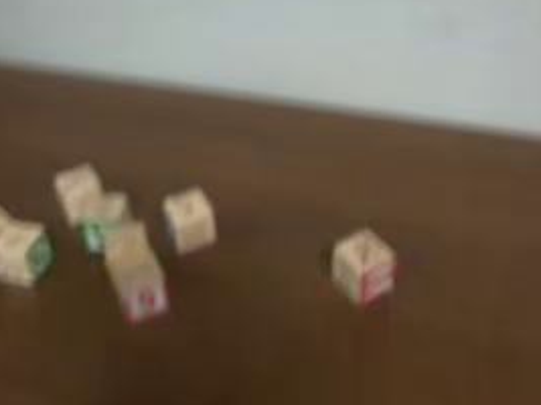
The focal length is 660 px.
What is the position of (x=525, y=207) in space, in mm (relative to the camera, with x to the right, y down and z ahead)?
(202, 3, 530)

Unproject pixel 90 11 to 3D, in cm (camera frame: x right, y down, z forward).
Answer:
(-19.7, -20.9, 69.6)

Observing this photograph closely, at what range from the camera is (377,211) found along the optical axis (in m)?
0.533

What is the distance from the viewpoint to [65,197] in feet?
1.687

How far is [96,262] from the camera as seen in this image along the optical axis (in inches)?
19.52

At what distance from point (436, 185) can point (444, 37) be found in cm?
13.7

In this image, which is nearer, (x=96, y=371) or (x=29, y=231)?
(x=96, y=371)

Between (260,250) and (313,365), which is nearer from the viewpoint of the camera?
(313,365)

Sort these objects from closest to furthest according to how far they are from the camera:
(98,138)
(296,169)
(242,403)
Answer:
(242,403)
(296,169)
(98,138)

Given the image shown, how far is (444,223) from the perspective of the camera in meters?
0.517

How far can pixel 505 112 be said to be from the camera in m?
0.610

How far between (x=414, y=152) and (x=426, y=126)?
0.048 meters

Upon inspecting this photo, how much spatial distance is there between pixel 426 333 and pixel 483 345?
0.114ft

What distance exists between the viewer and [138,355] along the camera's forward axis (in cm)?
42.6

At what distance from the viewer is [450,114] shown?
2.065ft

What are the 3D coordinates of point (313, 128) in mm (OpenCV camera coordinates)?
(41, -72, 634)

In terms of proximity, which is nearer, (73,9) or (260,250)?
(260,250)

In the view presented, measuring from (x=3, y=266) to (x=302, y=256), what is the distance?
8.61 inches

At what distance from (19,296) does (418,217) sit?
305 millimetres

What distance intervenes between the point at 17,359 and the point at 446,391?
26.7 cm

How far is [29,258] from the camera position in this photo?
18.50 inches

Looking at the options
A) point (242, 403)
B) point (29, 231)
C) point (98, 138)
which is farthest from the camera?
point (98, 138)

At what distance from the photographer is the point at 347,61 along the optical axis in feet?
2.072
